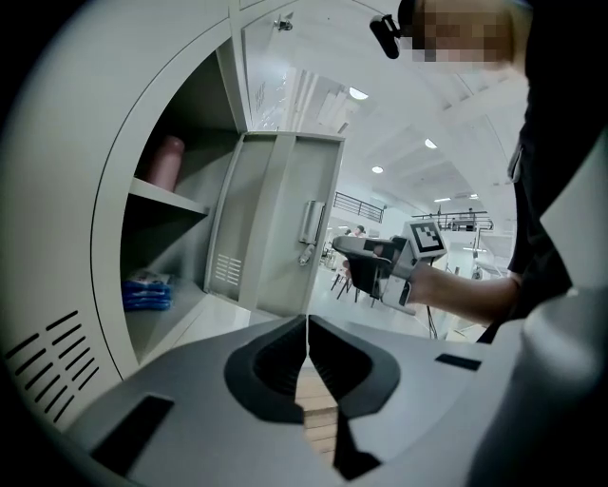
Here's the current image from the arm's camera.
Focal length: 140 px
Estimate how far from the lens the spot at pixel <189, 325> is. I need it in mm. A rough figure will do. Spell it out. two hundred eight millimetres
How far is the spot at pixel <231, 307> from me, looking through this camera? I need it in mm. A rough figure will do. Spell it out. four hundred thirty-seven millimetres
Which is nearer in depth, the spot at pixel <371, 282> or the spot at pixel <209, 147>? the spot at pixel <371, 282>
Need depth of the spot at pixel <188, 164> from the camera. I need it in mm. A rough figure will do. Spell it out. three hundred eight millimetres
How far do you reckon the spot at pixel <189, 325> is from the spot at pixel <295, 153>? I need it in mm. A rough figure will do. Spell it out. four hundred eighteen millimetres
